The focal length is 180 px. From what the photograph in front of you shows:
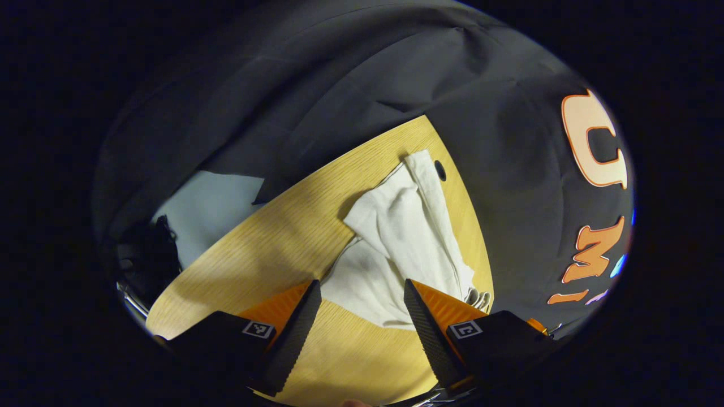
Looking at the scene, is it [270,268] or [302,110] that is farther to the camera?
[302,110]

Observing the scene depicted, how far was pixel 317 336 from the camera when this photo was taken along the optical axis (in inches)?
5.69

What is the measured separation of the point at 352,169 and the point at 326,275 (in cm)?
14.9

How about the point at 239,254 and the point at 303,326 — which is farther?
the point at 239,254

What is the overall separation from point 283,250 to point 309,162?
423mm

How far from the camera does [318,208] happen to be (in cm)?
18.7

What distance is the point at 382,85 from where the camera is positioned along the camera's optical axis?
12.92 inches

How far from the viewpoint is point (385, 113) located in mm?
403

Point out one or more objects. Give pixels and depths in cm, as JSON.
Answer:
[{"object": "wooden table", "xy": [271, 249], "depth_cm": 14.6}]

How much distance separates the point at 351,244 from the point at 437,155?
371 millimetres

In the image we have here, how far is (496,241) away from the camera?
0.537 meters

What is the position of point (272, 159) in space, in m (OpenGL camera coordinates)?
(-0.302, 0.176, -0.534)

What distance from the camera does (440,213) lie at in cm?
27.1

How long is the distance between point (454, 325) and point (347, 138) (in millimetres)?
478

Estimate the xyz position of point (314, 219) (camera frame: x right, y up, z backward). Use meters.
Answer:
(-0.050, -0.016, -0.182)

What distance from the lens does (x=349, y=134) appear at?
43.9cm

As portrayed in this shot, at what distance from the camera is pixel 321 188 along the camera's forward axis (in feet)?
0.643

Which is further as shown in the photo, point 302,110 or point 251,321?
point 302,110
